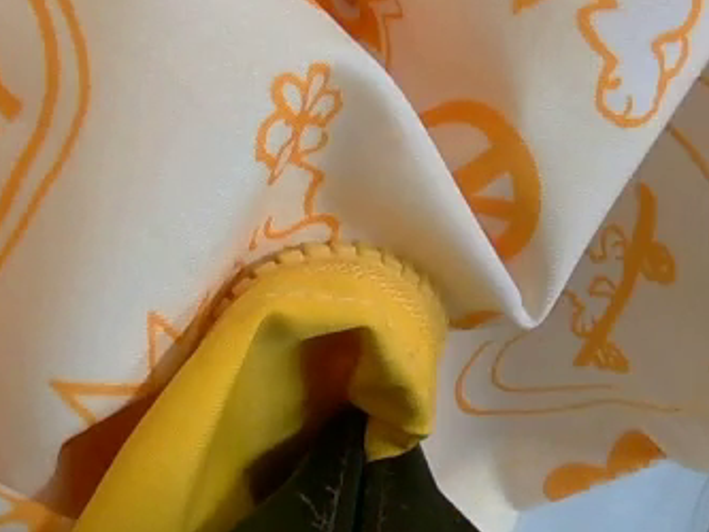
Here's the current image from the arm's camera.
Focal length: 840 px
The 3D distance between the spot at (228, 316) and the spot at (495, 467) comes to 92 millimetres.
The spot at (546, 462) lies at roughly 178 millimetres from the camera.
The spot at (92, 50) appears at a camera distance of 92 millimetres.
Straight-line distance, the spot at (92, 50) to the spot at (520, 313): 68 millimetres.
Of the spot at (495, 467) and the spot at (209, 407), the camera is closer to the spot at (209, 407).
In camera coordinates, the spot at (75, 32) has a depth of 92 millimetres.
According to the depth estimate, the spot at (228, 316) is 108 millimetres from the camera.
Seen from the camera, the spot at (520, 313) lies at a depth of 124 millimetres.
